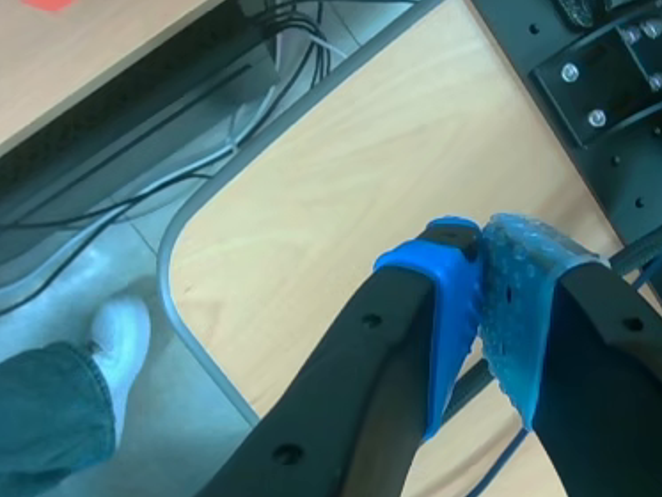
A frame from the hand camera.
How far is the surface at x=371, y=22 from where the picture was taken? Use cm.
The camera is 99.1 centimetres from the surface at x=371, y=22.
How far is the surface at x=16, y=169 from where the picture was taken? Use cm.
It's 53.7 centimetres away.
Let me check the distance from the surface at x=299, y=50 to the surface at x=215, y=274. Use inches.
Around 27.2 inches.
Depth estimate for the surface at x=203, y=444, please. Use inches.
It's 45.4 inches away.
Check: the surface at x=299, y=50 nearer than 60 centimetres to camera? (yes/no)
no
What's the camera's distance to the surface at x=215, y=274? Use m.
About 0.403 metres.
